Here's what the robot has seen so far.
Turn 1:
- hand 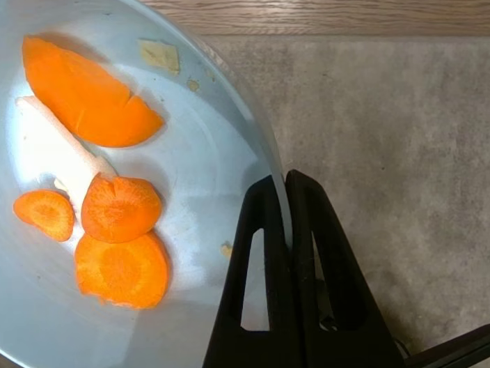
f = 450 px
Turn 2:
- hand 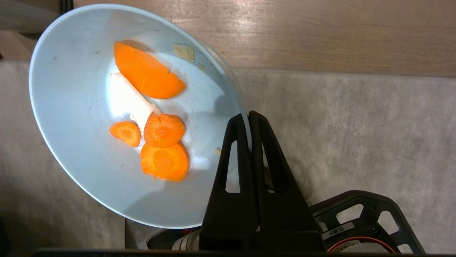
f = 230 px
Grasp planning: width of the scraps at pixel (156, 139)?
Approximately 1.0 in.
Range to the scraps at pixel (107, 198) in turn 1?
Approximately 5.5 in.
